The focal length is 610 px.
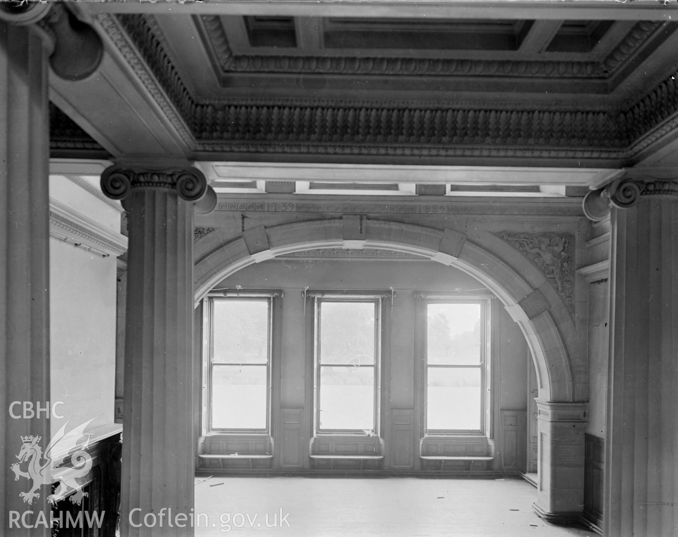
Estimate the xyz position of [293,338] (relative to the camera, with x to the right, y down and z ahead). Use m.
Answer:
(-0.67, 1.03, 8.95)

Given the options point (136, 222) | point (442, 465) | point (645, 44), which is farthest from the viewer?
point (442, 465)

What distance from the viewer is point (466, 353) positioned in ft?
30.0

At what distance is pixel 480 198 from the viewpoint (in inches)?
256

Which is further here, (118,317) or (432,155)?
(118,317)

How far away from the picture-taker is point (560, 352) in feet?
21.2

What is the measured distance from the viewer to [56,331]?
3.31 meters

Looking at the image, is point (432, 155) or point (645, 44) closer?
point (645, 44)

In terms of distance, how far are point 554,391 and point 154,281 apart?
4922 millimetres

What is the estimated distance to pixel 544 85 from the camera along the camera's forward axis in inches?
116

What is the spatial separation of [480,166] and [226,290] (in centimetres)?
641

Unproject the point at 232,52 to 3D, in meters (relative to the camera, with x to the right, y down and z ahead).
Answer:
(-0.48, -0.97, 2.74)

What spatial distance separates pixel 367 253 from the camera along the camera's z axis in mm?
8992

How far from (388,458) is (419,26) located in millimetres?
7298

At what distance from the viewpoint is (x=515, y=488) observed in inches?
319

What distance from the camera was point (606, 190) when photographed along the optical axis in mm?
3045

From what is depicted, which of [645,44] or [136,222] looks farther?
[136,222]

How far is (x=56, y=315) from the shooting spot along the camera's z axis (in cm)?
332

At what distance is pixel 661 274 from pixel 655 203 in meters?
0.35

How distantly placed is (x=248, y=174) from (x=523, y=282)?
3.99 metres

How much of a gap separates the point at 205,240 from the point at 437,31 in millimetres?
4320

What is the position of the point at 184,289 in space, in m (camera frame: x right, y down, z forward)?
(-0.78, 0.11, 3.05)

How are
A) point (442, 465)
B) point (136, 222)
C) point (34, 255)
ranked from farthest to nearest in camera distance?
point (442, 465), point (136, 222), point (34, 255)
